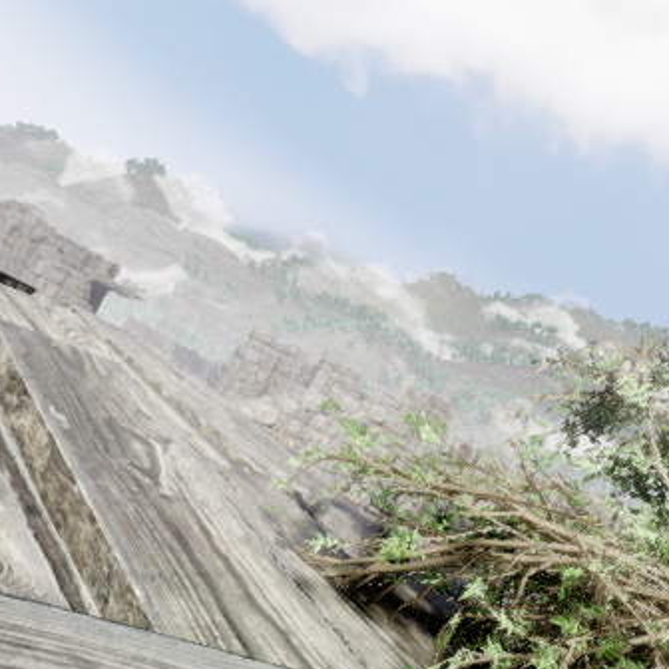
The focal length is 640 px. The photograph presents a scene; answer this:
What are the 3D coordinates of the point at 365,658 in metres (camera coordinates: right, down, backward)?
(0.08, 0.84, -1.56)

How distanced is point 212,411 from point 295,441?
13761 millimetres

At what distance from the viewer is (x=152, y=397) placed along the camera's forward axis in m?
3.67

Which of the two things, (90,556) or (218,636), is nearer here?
(218,636)

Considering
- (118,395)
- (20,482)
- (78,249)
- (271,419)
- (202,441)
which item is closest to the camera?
(20,482)

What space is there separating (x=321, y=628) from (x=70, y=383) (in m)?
1.36

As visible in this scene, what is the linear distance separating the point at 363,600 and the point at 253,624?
0.68 metres

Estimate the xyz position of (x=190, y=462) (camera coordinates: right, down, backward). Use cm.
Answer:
(-50, 46, -224)

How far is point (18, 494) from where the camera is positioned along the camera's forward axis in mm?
1760

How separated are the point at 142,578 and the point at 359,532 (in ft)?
5.09

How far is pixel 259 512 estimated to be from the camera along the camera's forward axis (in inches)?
89.3

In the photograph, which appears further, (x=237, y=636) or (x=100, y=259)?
(x=100, y=259)

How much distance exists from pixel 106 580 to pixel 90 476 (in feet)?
1.27

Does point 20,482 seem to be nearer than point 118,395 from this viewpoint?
Yes

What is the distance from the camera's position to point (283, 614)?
1.53 meters

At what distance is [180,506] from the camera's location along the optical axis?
1.84 meters

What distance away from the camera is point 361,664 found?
1498 mm

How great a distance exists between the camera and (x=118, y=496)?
5.56 ft

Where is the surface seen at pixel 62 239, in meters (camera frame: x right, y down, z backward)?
(-12.55, -4.15, -31.38)

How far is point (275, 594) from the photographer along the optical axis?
5.29 feet

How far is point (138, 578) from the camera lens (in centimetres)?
136

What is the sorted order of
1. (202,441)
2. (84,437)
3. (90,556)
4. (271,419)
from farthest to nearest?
(271,419)
(202,441)
(84,437)
(90,556)

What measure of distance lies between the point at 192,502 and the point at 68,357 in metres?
1.10
